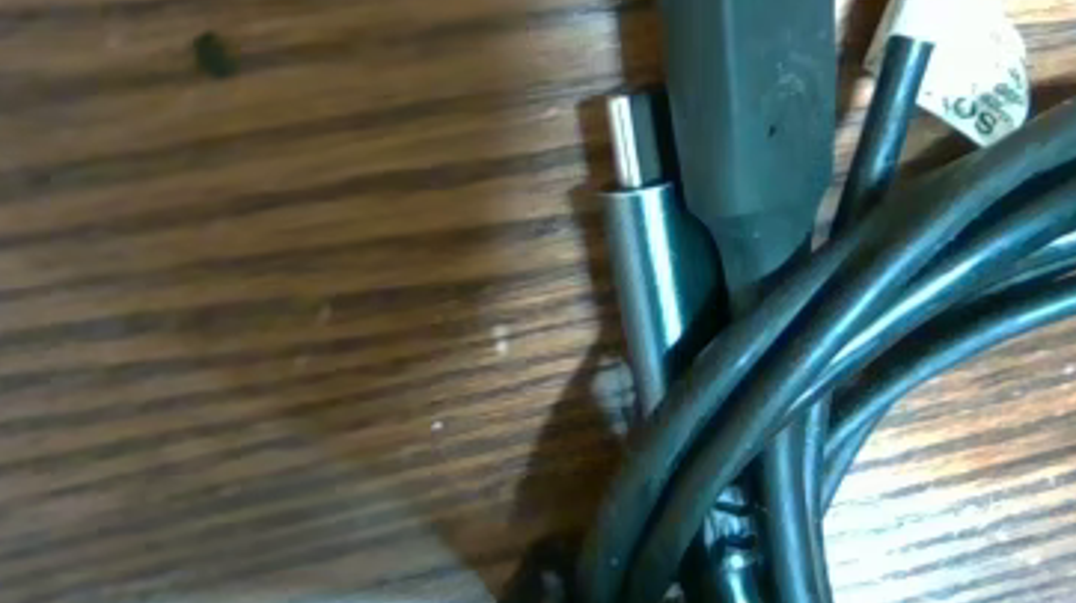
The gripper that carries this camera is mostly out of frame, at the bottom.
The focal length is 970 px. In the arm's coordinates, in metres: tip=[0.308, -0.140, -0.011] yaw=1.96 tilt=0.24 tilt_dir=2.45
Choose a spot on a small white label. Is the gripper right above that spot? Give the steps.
Small white label: pixel (973, 90)
Spot straight below the gripper: (609, 575)
Gap right in the picture ~ 0.031 m
Gap up in the picture ~ 0.049 m
Picture right, in the arm's axes = (cos(yaw), sin(yaw)) = (cos(1.96), sin(1.96)) = (-0.379, 0.925)
Picture up, in the arm's axes = (-sin(yaw), cos(yaw)) = (-0.925, -0.379)
Move = gap right * picture right + gap up * picture up = 0.031 * (-0.379, 0.925) + 0.049 * (-0.925, -0.379) = (-0.057, 0.010) m
Target = tip + move = (0.308, -0.140) + (-0.057, 0.010) = (0.251, -0.130) m
Distance to move = sqrt((-0.057)**2 + 0.010**2) = 0.058 m
Lined up (within 0.02 m)? 0.058 >= 0.02, so no
